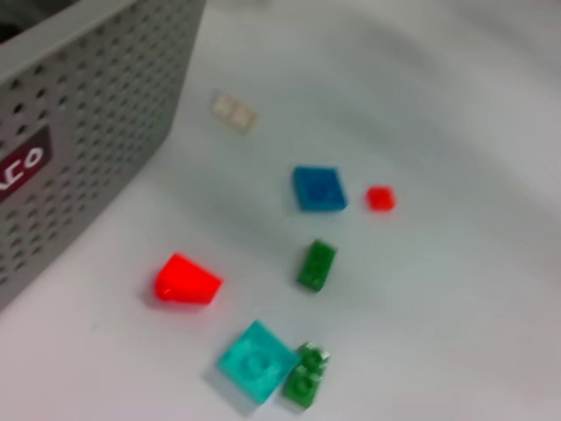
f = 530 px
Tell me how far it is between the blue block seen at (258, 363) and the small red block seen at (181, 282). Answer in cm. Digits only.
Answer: 6
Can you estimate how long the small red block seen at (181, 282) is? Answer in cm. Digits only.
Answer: 3
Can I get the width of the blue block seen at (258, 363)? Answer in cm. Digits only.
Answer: 3
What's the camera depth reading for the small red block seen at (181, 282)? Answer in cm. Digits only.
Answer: 29
